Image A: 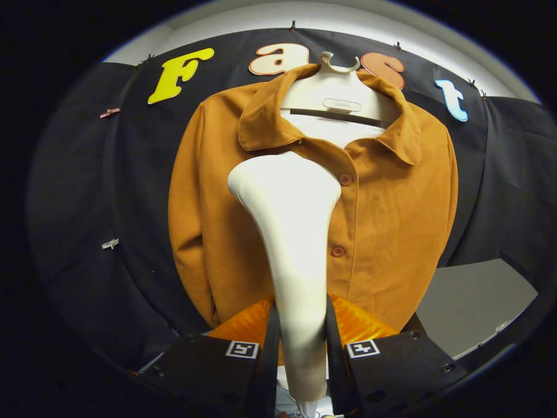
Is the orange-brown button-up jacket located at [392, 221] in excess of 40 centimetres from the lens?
no

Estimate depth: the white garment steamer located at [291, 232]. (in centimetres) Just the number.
11.7

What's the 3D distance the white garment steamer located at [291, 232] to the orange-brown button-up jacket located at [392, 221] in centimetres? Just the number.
16.5

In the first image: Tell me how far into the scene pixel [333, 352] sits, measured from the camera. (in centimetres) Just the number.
6.0

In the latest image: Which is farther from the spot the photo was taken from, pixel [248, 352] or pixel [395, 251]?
pixel [395, 251]

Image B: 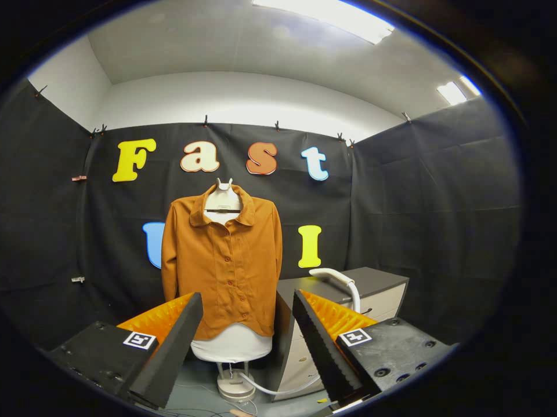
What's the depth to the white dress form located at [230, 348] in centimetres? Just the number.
49.3

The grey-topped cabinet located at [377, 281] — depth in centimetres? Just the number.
66.1

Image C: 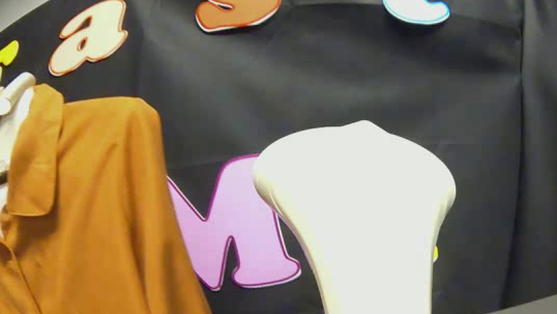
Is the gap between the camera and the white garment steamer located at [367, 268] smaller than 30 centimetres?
yes

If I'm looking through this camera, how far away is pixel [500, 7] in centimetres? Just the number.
72.7

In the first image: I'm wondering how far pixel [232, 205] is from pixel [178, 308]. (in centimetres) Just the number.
100.7

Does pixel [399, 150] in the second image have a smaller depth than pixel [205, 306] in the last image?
no

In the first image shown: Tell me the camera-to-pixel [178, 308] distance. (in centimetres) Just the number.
80.8

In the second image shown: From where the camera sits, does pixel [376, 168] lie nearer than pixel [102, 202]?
no

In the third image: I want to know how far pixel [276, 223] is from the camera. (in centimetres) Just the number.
70.5

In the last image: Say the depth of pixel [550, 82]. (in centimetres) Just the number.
65.2

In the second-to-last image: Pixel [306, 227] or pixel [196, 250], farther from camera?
pixel [306, 227]

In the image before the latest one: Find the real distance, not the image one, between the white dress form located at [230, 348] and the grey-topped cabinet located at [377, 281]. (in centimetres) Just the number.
64.7

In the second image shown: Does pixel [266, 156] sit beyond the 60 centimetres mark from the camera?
yes

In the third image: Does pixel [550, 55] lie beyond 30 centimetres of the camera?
yes

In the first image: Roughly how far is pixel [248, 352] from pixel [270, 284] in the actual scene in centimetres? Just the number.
17.6

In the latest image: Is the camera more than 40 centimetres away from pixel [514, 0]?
yes

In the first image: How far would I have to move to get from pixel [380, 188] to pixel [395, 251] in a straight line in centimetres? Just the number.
10.0

